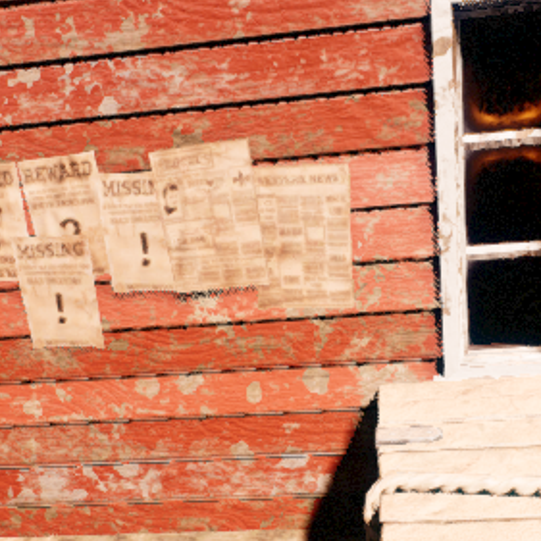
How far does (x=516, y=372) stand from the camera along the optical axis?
7.88 feet

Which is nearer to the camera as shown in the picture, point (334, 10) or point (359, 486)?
point (334, 10)

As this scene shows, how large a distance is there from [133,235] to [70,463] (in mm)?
1149

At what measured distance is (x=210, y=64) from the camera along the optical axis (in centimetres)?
240

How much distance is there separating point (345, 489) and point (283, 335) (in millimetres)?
776

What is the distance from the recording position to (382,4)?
2241mm

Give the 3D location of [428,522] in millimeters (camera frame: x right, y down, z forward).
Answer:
(422, 673, 1547)

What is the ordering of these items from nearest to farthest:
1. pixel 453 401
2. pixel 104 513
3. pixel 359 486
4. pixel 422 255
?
pixel 453 401 → pixel 422 255 → pixel 359 486 → pixel 104 513

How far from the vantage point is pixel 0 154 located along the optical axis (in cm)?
261

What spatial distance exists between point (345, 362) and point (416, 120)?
100 cm

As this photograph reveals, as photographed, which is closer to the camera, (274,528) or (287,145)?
(287,145)

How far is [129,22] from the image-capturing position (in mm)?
2408

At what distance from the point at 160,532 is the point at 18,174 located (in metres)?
1.72

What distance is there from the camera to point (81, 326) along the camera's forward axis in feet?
8.84

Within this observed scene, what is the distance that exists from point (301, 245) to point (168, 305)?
0.63m

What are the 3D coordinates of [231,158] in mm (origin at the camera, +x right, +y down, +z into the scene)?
(-134, -413, 2428)

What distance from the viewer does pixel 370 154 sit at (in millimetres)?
2370

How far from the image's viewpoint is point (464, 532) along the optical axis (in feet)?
4.88

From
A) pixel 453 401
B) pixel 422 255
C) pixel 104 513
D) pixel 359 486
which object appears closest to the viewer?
pixel 453 401

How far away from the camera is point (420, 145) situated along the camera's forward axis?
2.32 m

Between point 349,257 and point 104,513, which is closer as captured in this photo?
point 349,257

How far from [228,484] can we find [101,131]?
5.27 feet

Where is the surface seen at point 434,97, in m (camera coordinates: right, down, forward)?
(0.60, -0.62, 2.25)
